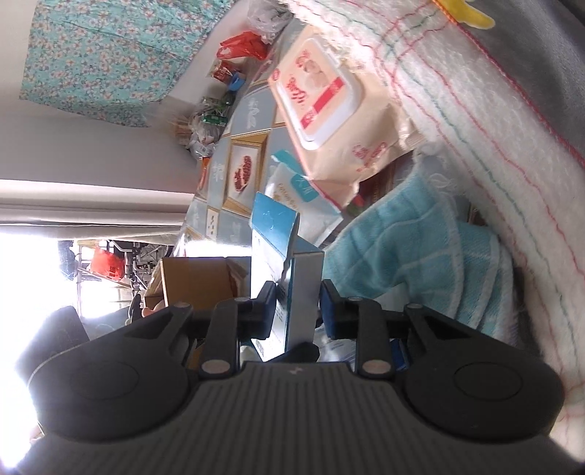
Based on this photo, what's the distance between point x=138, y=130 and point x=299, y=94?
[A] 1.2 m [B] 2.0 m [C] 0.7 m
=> B
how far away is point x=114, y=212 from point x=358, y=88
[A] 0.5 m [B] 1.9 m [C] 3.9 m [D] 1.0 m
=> B
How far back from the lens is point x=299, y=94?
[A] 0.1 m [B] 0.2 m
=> B
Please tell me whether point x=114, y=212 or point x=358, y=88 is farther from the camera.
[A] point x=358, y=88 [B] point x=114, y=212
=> B
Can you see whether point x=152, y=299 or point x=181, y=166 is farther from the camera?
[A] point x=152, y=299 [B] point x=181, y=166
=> B
